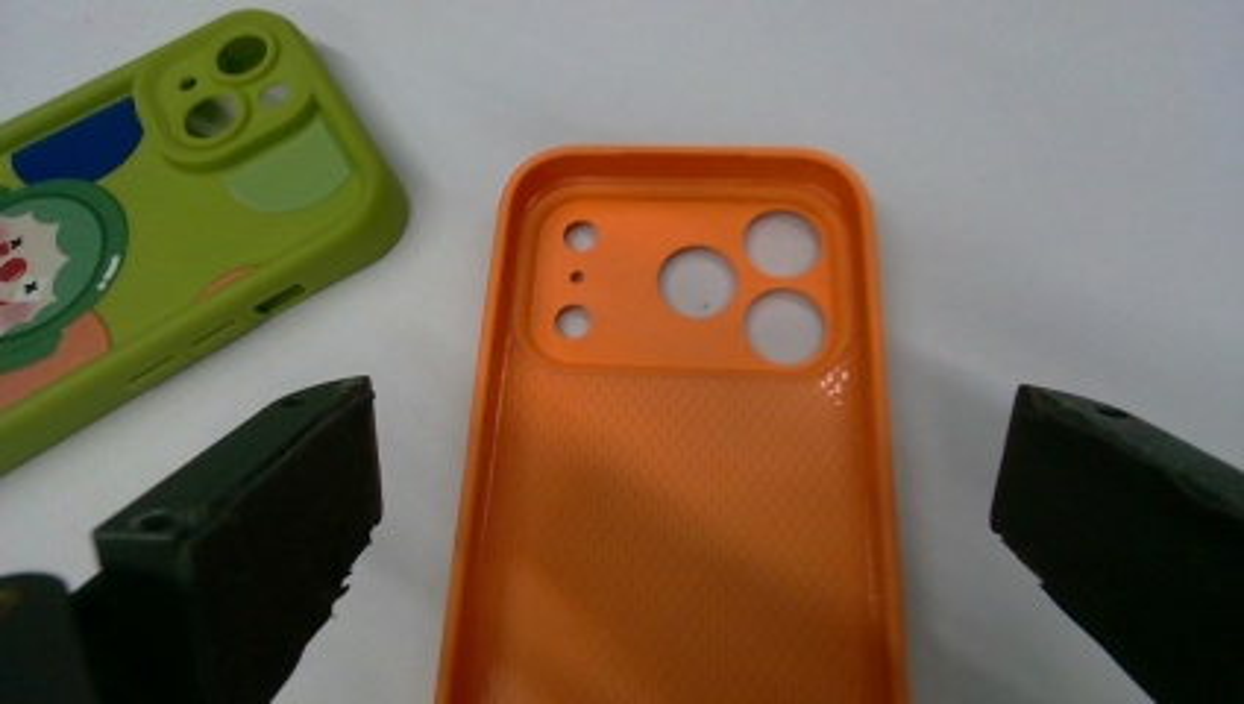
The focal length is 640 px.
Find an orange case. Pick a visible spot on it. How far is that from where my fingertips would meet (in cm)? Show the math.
Where the fingertips would meet: pixel (672, 389), depth: about 11.2 cm
Orange case: pixel (676, 558), depth: about 11.5 cm
Ahead = object depth - fingertip depth = 11.5 - 11.2 = 0.3 cm
Right of the fingertips: about 0.1 cm
Down from the fingertips: about 3.1 cm
Straight-line distance = sqrt(ahead^2 + right^2 + down^2) = sqrt(0.3^2 + 0.1^2 + 3.1^2) = 3.1 cm
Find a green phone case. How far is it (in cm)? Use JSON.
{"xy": [200, 189], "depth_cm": 14.0}
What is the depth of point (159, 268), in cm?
13.4
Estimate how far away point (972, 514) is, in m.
0.115
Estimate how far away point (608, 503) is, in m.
0.119
